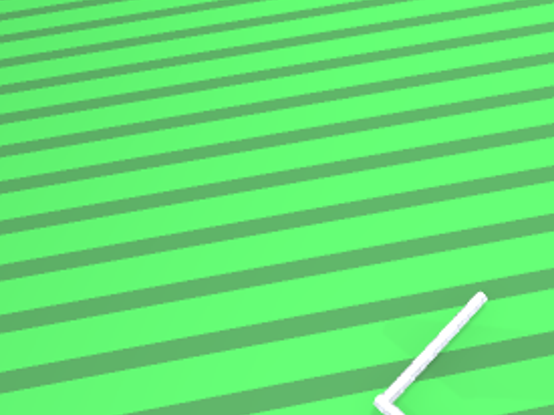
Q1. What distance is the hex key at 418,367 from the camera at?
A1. 0.178 m

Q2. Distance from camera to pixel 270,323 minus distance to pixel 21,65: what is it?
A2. -0.118 m

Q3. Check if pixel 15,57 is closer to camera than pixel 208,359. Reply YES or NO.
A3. NO

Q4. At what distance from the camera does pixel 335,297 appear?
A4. 0.203 m

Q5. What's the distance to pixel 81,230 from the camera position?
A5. 0.243 m

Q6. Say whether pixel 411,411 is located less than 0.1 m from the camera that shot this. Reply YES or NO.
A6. NO

